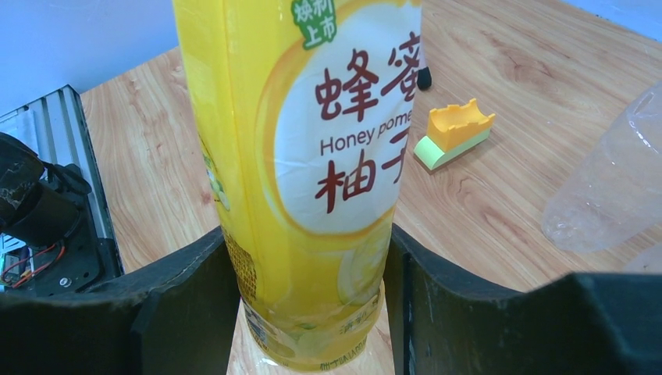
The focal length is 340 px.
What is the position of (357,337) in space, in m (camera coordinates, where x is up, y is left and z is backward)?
(-0.054, -0.011, -0.120)

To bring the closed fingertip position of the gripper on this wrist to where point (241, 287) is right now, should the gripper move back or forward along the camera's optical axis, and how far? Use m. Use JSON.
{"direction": "back", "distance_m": 0.040}

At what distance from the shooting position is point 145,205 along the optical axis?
0.418 metres

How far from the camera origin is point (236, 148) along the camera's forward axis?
69 mm

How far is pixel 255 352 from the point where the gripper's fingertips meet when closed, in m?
0.217

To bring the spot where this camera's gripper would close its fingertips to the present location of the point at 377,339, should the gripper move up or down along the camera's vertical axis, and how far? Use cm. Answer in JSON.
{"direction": "down", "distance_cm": 11.9}

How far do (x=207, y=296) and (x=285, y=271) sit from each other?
0.029 metres

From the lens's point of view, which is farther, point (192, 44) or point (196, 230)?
point (196, 230)

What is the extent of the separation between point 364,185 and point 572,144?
39.5 cm

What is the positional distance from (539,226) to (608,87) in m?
0.219

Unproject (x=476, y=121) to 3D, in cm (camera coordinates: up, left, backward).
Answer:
(6.7, -15.6, -35.0)

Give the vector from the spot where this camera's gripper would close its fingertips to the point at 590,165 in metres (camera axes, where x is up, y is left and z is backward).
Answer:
(0.033, -0.201, -0.097)

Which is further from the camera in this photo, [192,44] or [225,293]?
[225,293]

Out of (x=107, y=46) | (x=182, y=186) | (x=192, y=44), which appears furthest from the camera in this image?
(x=107, y=46)

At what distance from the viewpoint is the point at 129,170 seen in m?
0.455

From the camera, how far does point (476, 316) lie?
0.051m

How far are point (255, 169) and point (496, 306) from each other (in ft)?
0.164

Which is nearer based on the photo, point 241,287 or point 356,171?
point 356,171

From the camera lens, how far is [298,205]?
0.076 m

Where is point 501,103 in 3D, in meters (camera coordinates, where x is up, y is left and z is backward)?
(0.102, -0.217, -0.415)

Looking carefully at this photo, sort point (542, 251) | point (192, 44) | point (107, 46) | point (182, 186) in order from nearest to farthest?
point (192, 44) → point (542, 251) → point (182, 186) → point (107, 46)

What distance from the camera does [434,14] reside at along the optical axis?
53.1 cm

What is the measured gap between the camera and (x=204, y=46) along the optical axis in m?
0.060

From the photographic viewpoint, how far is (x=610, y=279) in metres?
0.034

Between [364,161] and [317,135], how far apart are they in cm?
1.4

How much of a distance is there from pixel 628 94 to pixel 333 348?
479 mm

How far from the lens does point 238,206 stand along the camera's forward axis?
79 mm
